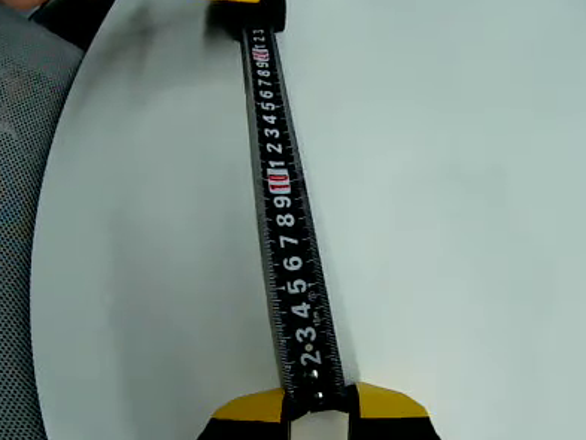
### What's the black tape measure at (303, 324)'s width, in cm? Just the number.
2.1

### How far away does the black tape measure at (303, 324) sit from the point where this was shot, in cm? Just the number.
11.4

